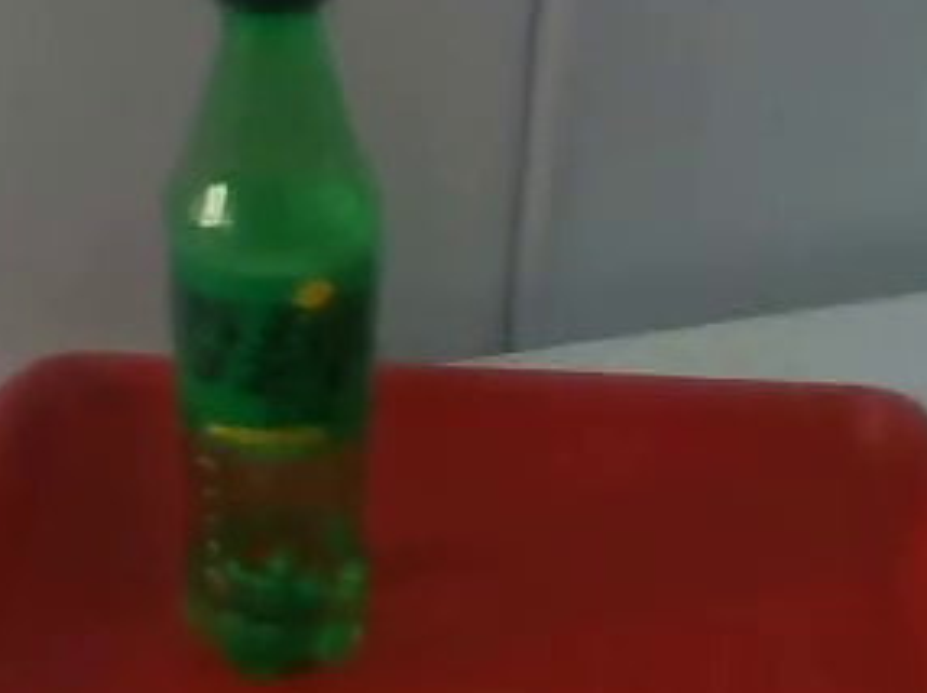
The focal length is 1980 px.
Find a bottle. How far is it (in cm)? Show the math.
Pixel: (270, 195)
Edges: (177, 296), (374, 286)
Size in the image = √((374 - 177)² + (296 - 286)²) = 197 px
True size ≈ 5.6 cm
Depth = focal length · true size / size in the image = 1980 · 5.6 / 197 = 56.3 cm
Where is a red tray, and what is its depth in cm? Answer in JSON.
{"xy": [695, 623], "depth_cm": 68.7}
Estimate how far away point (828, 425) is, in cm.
76.5
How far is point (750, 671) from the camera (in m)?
0.670
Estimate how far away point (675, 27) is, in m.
0.780
